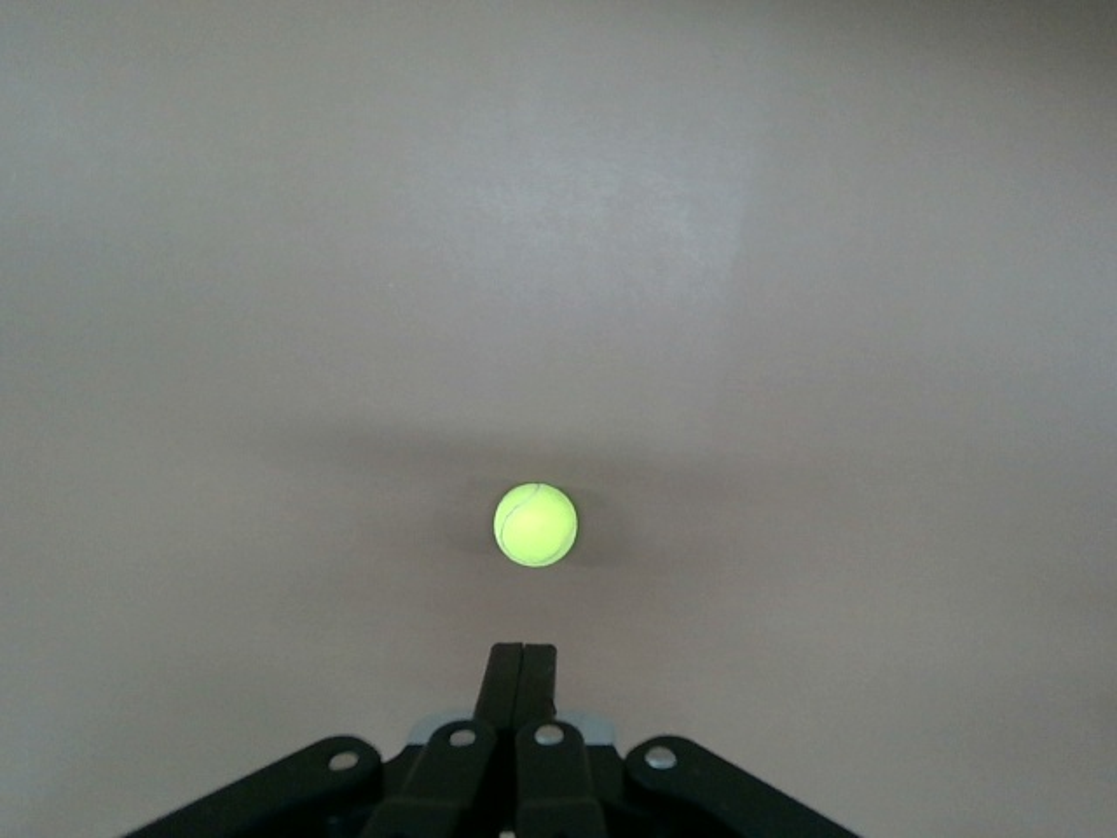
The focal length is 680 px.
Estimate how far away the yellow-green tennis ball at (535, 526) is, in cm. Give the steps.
True size ≈ 6.4 cm
Edges: (535, 484), (535, 566)
Size in the image = 566 − 484 = 82 px
Distance from the camera = focal length × true size / size in the image = 680 × 6.4 / 82 = 53.1 cm
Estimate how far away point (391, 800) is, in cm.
9.5
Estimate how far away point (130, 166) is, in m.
0.485
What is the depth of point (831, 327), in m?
0.511
